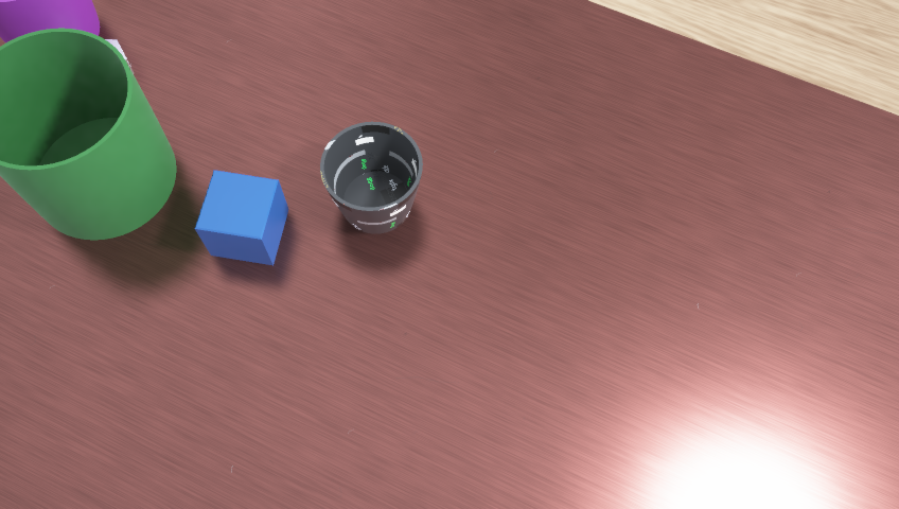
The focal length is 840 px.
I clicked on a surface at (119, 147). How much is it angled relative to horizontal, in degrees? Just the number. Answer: 90
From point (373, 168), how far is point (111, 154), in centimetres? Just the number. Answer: 16.2
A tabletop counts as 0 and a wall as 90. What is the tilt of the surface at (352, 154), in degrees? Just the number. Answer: 81
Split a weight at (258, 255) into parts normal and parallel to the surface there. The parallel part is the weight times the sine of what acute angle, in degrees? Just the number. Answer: 90
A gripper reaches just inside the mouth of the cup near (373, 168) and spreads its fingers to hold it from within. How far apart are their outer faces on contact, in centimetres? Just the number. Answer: 5.7
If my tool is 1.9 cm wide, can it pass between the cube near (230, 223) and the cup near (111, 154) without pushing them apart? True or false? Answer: True.
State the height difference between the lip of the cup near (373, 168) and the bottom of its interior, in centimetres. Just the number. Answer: 4.5
